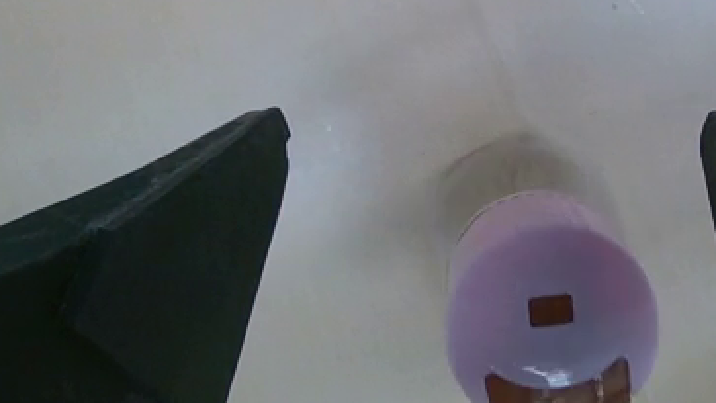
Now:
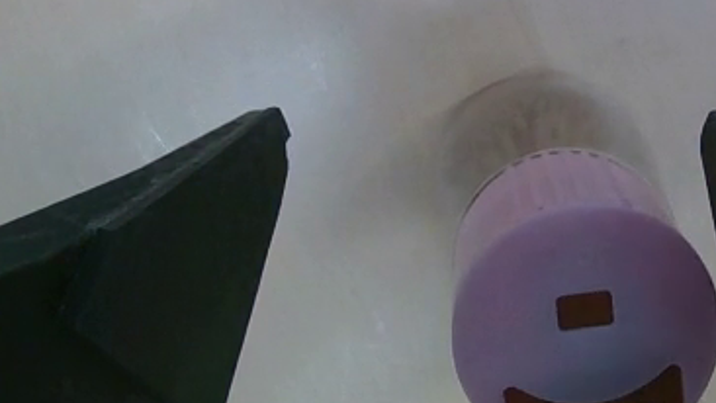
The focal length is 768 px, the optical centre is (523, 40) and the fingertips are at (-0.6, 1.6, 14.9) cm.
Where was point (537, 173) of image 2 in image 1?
[515, 206]
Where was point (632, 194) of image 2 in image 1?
[590, 219]
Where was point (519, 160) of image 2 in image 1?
[502, 199]
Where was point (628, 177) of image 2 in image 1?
[592, 213]
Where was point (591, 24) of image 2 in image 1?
[567, 96]
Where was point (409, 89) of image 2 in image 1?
[410, 149]
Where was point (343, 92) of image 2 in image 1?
[352, 153]
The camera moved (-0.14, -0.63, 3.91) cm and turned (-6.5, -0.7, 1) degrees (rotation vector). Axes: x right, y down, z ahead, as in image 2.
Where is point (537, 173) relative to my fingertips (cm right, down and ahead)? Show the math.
In image 1: (515, 206)
Lens distortion: small
Corrected for the turn = (515, 206) rotated by (6.5, 0.7, -1) degrees = (527, 117)
Parallax in y = 117 − 173 = -56 px
Pixels from centre = 117 − 40 = 77 px
Depth = (focal length × move down − pixels from centre × move ahead) ÷ parallax = (768 × (-0.63) − 77 × 3.91) ÷ (-56) = (-483.84 − 301.07) ÷ (-56) = -784.91 ÷ (-56) = 14.0 cm
Right of the camera = (x − centre x) × depth ÷ focal length = (537 − 523) × 14.0 ÷ 768 = 0.3 cm
Down from the camera = (y − centre y) × depth ÷ focal length = (173 − 40) × 14.0 ÷ 768 = 2.4 cm
Offset = (right, down, depth) − fingertips = (0.3, 2.4, 14.0) − (-0.6, 1.6, 14.9) = (0.9, 0.8, -0.9) cm
Is that point where the fingertips would close? yes
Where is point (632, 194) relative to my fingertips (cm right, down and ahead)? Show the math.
In image 1: (590, 219)
Lens distortion: small
Corrected for the turn = (590, 219) rotated by (6.5, 0.7, -1) degrees = (600, 128)
Parallax in y = 128 − 194 = -66 px
Pixels from centre = 128 − 40 = 88 px
Depth = (focal length × move down − pixels from centre × move ahead) ÷ parallax = (768 × (-0.63) − 88 × 3.91) ÷ (-66) = (-483.84 − 344.08) ÷ (-66) = -827.92 ÷ (-66) = 12.5 cm
Right of the camera = (x − centre x) × depth ÷ focal length = (632 − 523) × 12.5 ÷ 768 = 1.8 cm
Down from the camera = (y − centre y) × depth ÷ focal length = (194 − 40) × 12.5 ÷ 768 = 2.5 cm
Offset = (right, down, depth) − fingertips = (1.8, 2.5, 12.5) − (-0.6, 1.6, 14.9) = (2.4, 0.9, -2.4) cm
Is that point where the fingertips would close? maybe
